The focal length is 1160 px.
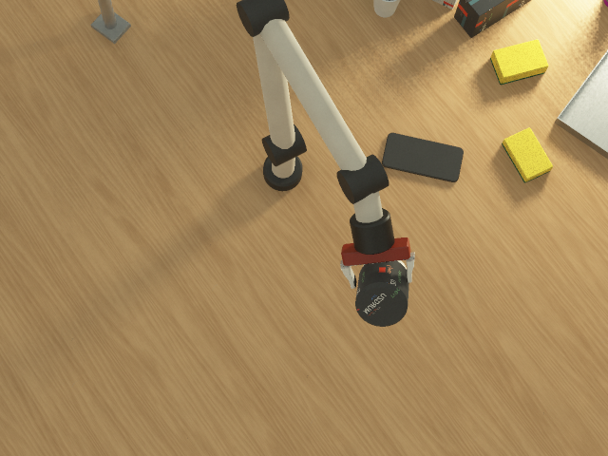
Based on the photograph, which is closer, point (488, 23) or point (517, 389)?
point (517, 389)

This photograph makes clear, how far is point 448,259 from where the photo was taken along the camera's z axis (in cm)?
233.1

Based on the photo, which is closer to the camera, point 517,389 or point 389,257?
point 389,257

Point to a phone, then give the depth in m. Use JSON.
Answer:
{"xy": [423, 157], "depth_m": 2.388}

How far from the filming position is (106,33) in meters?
2.44

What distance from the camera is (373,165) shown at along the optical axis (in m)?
1.90

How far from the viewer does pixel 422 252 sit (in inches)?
91.89

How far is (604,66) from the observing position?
8.111 feet

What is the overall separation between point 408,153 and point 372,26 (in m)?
0.30

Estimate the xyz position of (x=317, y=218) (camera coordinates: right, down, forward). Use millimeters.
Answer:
(28, -20, 2348)

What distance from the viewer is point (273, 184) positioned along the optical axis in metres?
2.34

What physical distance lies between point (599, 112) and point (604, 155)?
0.10 metres

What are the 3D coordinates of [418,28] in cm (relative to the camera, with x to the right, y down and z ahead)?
(24.5, -42.7, 248.7)

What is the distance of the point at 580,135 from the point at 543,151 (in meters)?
0.09

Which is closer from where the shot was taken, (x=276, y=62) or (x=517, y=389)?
(x=276, y=62)

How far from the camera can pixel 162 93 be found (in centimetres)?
241.9

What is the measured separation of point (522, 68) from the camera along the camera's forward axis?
2428 mm

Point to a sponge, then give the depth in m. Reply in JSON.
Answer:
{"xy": [527, 155], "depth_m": 2.380}

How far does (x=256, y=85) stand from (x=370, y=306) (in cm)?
66.5
